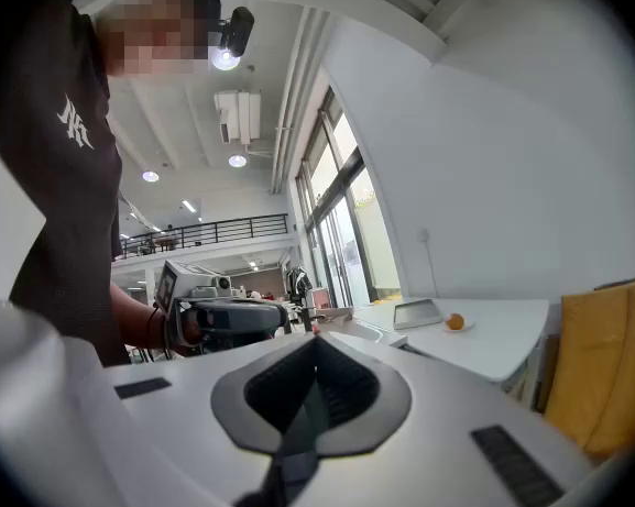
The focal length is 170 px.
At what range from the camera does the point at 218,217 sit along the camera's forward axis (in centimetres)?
490.4

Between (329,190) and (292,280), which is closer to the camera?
(329,190)

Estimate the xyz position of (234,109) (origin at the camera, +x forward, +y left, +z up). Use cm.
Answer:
(280.4, 188.7, 330.4)

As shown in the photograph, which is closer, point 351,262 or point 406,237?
point 406,237

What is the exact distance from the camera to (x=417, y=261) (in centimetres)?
128.4

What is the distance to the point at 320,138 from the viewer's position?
3.413 meters

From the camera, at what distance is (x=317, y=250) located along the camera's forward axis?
435.4cm

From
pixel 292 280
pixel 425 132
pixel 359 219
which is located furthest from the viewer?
pixel 292 280

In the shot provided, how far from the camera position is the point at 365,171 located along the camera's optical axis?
2.186 metres

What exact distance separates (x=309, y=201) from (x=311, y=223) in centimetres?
62.9

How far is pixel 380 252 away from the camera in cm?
223.4

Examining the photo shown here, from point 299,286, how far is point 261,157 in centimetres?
429.0

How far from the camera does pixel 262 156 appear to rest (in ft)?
15.676

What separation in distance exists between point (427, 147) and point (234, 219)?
5.358 m

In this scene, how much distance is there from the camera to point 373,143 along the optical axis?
147.8 centimetres

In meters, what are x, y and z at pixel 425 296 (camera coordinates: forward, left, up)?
(1.238, -0.907, -0.365)

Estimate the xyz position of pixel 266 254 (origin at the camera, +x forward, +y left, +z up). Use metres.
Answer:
(5.480, 1.721, -0.042)

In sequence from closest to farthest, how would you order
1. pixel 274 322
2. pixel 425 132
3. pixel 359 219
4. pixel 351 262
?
pixel 274 322 < pixel 425 132 < pixel 359 219 < pixel 351 262

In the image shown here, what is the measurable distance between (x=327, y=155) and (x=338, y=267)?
240.4 cm

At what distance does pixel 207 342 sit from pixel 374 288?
249.0 centimetres

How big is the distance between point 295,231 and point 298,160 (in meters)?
2.108

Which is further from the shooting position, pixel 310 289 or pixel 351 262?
pixel 310 289

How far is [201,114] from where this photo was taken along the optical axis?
113.55 inches
